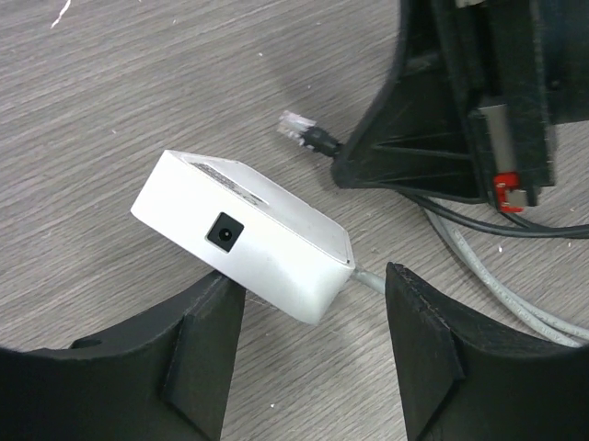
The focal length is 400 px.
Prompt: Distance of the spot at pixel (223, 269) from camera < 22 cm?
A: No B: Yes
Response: B

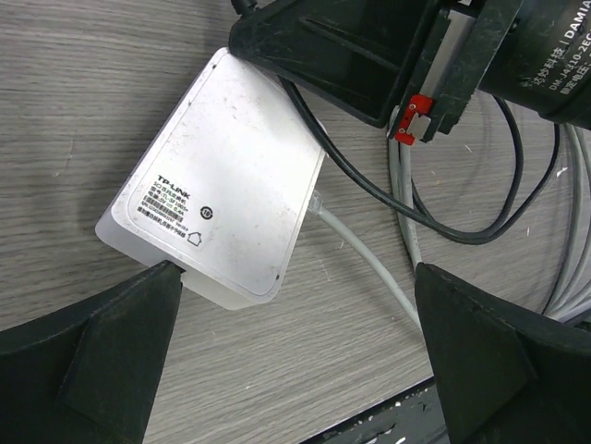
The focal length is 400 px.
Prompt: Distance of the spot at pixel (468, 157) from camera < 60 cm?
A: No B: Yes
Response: B

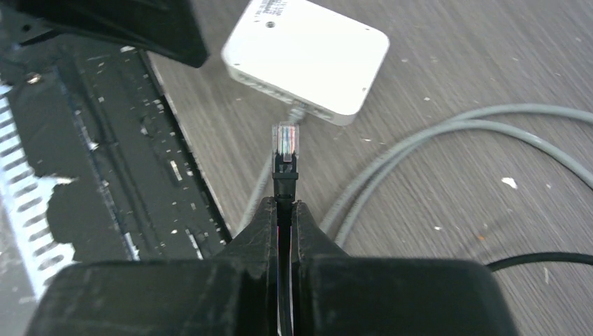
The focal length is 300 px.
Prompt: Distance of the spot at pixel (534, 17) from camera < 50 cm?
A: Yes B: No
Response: A

